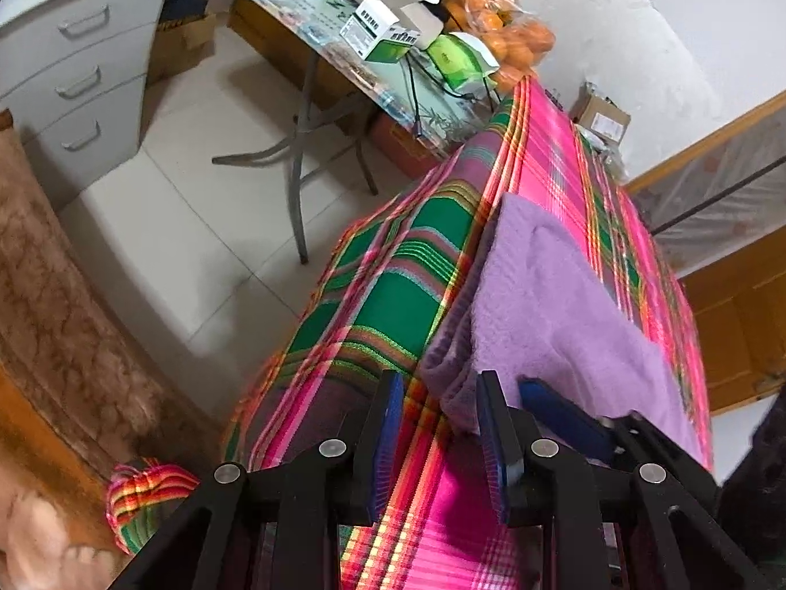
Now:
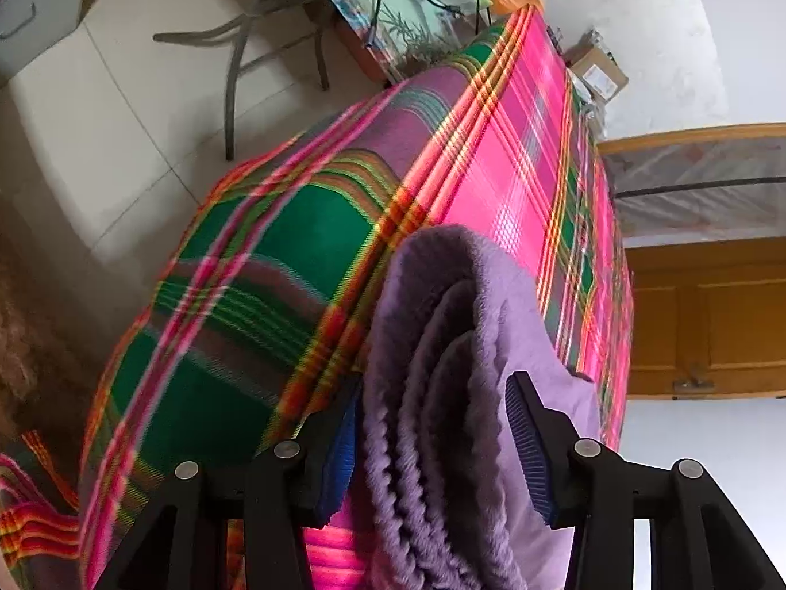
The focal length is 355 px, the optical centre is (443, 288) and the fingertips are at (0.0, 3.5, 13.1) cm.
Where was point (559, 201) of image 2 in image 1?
[591, 217]
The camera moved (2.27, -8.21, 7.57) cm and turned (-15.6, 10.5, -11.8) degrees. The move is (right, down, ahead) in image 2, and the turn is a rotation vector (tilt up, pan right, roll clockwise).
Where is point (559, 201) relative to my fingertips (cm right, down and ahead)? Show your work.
Match in image 1: (591, 217)
Lens distortion: small
Without the rotation = (591, 217) rotated by (15.6, -10.5, 11.8) degrees = (550, 144)
Shift in y = 144 - 201 = -57 px
Pixels from centre = 144 - 288 = -144 px
Depth = (focal length × move down - pixels from centre × move ahead) / shift = (355 × (-8.21) - (-144) × 7.57) / (-57) = (-2914.55 - (-1090.08)) / (-57) = -1824.47 / (-57) = 32.0 cm
Right of the camera ≈ 11.1 cm
Down from the camera ≈ -8.3 cm
From the fingertips = (right, down, depth) - fingertips = (11.1, -8.3, 32.0) - (0.0, 3.5, 13.1) = (11.1, -11.8, 18.9) cm
Between the fingers? no
